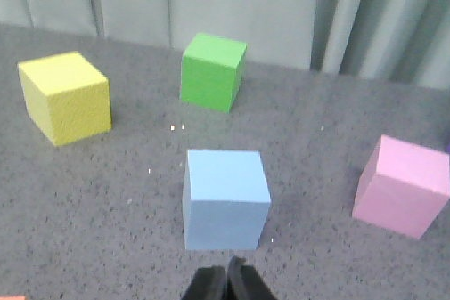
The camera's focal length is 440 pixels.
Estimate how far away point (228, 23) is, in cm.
58.1
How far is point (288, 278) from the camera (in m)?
0.350
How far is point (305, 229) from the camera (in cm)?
39.0
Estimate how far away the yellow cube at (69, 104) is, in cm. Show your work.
Physical size: about 8.3 cm
Edge pixels: (58, 55), (78, 139)
Size in pixels = sqrt((78 - 58)^2 + (139 - 55)^2) = 86 px
Distance from the camera = focal length * physical size / size in pixels = 440 * 8.3 / 86 = 42.5 cm
